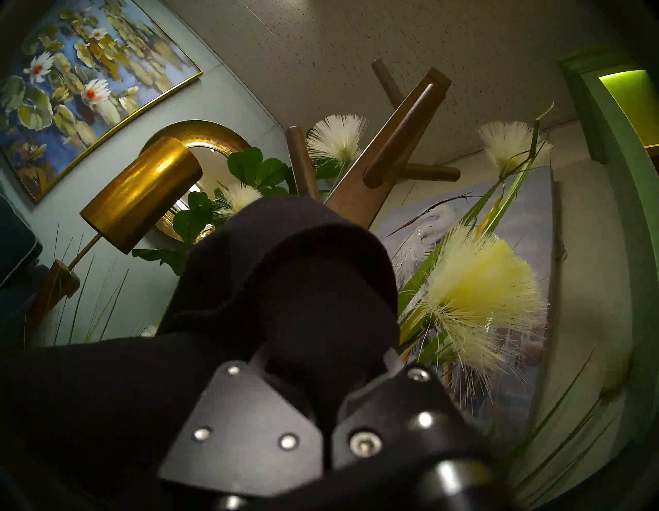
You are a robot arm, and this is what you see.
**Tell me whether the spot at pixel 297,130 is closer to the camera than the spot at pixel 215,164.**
Yes.

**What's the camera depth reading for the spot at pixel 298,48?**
~124.2 cm.

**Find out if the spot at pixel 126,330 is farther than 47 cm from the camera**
Yes.

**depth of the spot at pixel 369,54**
~110.5 cm.

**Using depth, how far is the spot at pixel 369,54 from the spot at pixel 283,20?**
~51.5 cm.

